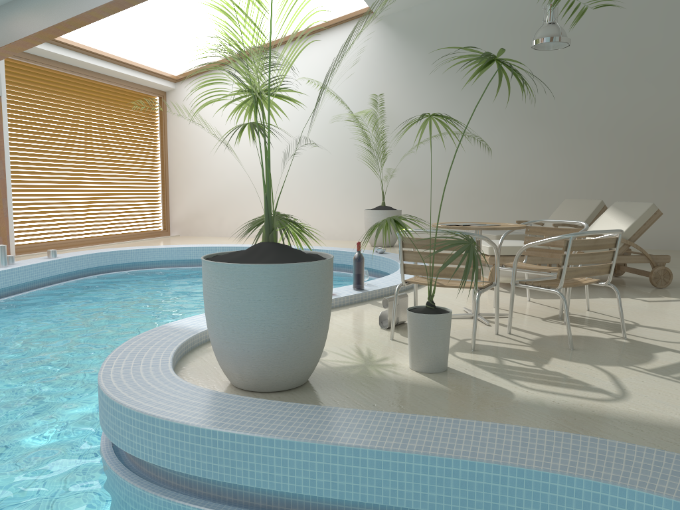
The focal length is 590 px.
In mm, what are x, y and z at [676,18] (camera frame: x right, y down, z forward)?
(5433, -3824, 9512)

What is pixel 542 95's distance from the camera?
10.2 metres

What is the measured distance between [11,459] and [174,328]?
4.24ft

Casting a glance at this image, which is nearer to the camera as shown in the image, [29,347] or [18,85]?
[29,347]

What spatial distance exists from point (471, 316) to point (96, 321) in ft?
11.4

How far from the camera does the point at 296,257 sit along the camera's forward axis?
2.83 m

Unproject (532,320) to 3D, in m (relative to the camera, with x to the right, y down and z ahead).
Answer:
(1.46, 0.50, 4.47)

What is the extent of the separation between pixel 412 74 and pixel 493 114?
166cm

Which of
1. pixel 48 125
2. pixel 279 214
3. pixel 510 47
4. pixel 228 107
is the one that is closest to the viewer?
pixel 279 214

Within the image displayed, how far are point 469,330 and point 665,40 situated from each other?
8068mm

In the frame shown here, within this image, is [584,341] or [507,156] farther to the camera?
[507,156]

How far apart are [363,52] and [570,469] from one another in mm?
10163

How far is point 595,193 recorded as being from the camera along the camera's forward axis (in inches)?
399

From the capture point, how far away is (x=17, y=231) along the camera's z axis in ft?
29.6

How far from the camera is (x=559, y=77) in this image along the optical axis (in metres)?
10.1

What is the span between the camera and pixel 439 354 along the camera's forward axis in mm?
3155

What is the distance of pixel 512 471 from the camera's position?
6.35ft

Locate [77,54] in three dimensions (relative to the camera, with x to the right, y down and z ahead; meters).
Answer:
(-4.23, -3.22, 9.49)

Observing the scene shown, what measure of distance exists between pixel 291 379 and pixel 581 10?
8.47ft

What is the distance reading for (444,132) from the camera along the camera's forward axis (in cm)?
985

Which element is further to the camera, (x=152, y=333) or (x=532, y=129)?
(x=532, y=129)

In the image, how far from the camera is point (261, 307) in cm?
267

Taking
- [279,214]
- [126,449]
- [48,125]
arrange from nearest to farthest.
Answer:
[126,449] < [279,214] < [48,125]
